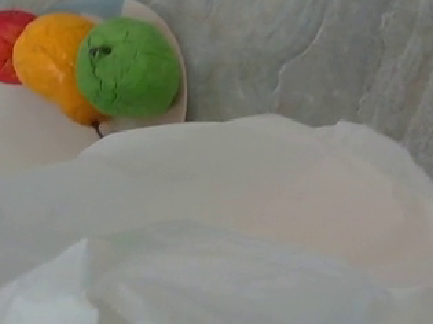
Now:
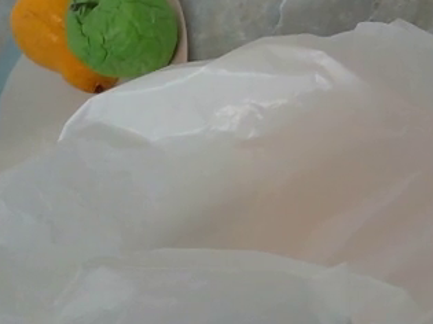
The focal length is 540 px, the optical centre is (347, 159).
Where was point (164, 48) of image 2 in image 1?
[167, 96]
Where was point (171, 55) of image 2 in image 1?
[171, 101]
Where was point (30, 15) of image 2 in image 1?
[38, 49]
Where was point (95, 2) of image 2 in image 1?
[109, 48]
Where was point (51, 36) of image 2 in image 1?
[56, 71]
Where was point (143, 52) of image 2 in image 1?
[150, 101]
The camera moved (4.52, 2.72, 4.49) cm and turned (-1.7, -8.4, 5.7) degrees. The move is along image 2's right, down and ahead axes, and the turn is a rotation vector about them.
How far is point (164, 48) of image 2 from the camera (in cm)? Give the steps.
Match in image 1: (167, 96)
Lens distortion: small
Without the rotation = (167, 96) rotated by (1.7, 8.4, -5.7) degrees = (245, 96)
Parallax in x = 245 − 164 = 81 px
Pixels from centre = 245 − 347 = -102 px
Depth = (focal length × move right − pixels from centre × move ahead) ÷ parallax = (540 × 4.52 − (-102) × 4.49) ÷ 81 = (2440.8 − (-457.98)) ÷ 81 = 2898.78 ÷ 81 = 35.8 cm
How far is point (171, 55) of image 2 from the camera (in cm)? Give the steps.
Match in image 1: (171, 101)
Lens distortion: small
Without the rotation = (171, 101) rotated by (1.7, 8.4, -5.7) degrees = (249, 100)
Parallax in x = 249 − 171 = 78 px
Pixels from centre = 249 − 347 = -98 px
Depth = (focal length × move right − pixels from centre × move ahead) ÷ parallax = (540 × 4.52 − (-98) × 4.49) ÷ 78 = (2440.8 − (-440.02)) ÷ 78 = 2880.82 ÷ 78 = 36.9 cm
